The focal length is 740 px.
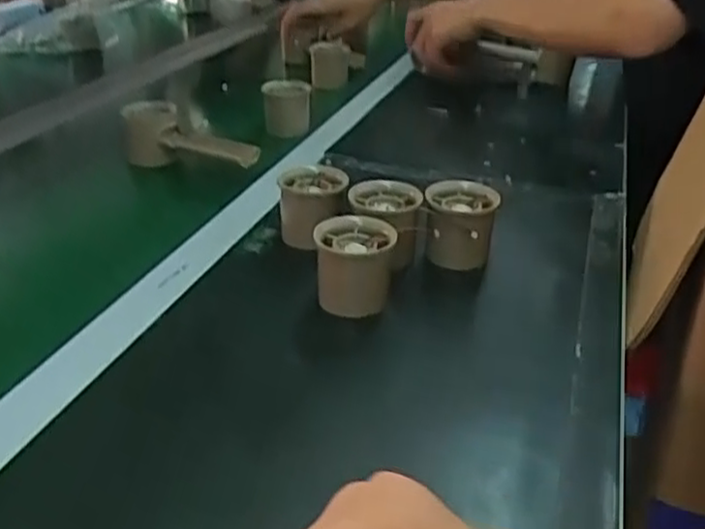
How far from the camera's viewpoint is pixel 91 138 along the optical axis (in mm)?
1658

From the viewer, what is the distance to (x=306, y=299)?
1.747ft

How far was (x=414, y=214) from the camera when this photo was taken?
0.55 meters

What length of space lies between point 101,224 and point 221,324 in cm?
141.7

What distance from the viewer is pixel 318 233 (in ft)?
1.68

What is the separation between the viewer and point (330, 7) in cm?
114.6

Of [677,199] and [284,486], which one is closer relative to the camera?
[284,486]

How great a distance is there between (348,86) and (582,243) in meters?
0.57

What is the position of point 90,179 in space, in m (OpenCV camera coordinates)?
(-0.612, -0.198, 1.737)

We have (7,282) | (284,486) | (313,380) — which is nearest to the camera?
(284,486)

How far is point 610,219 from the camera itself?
2.149 ft

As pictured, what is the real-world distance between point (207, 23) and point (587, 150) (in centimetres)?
102.8

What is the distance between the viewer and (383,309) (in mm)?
536

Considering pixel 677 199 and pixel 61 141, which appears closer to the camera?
pixel 677 199

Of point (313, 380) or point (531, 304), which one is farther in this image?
point (531, 304)

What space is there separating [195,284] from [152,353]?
0.273 ft

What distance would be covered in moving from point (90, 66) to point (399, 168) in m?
0.75

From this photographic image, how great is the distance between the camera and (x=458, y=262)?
1.870 feet

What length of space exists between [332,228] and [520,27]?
518mm

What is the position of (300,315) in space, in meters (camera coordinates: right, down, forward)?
(-0.036, 0.035, 0.515)

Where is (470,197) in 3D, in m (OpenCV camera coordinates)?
(0.092, -0.053, 0.581)

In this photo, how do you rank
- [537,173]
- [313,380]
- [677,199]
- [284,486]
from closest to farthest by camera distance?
[284,486]
[313,380]
[677,199]
[537,173]

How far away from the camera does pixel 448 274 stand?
57.2 cm
